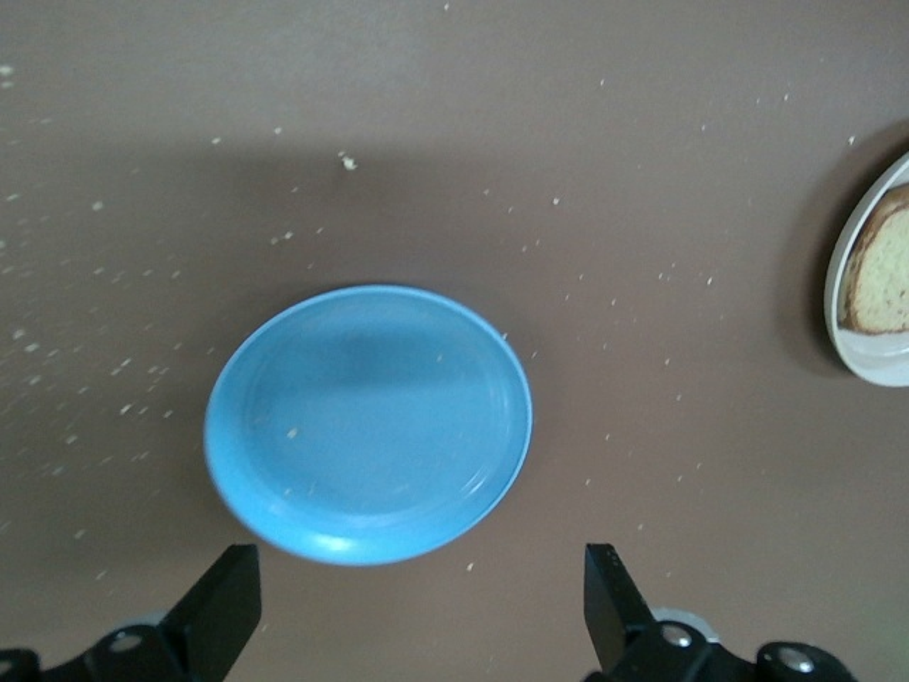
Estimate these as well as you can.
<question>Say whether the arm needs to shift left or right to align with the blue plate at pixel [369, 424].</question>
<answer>left</answer>
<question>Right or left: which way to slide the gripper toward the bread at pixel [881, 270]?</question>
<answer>right</answer>
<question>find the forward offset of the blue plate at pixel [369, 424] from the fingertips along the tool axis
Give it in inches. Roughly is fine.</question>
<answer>about 7 inches</answer>
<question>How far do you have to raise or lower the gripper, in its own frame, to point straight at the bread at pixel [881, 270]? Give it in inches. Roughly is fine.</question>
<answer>up by 4 inches</answer>
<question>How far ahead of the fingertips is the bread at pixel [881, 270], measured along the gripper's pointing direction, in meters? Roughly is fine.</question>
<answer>about 0.24 meters</answer>
